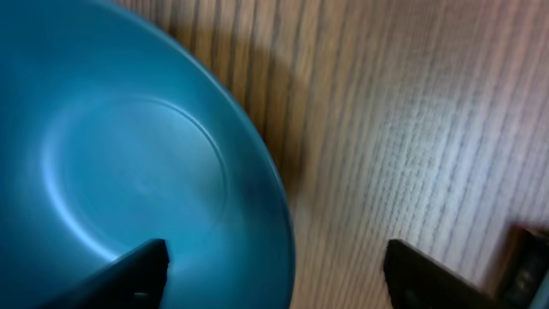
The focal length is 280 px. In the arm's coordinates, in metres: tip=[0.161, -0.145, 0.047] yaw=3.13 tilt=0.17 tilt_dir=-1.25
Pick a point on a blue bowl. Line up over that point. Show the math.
Blue bowl: pixel (138, 164)
Where the gripper would land: (278, 189)
Gap right in the picture ≈ -0.076 m
Gap up in the picture ≈ 0.012 m
Picture right, in the arm's axes = (cos(yaw), sin(yaw)) = (cos(3.13), sin(3.13)) = (-1.000, 0.012)
Picture up, in the arm's axes = (-sin(yaw), cos(yaw)) = (-0.012, -1.000)
Move = gap right × picture right + gap up × picture up = -0.076 × (-1.000, 0.012) + 0.012 × (-0.012, -1.000) = (0.076, -0.013) m
New position = tip + move = (0.161, -0.145) + (0.076, -0.013) = (0.237, -0.158) m
Distance to move = √(0.076² + (-0.013)²) = 0.077 m
Lined up before moving (within 0.02 m)? 0.077 ≥ 0.02, so no
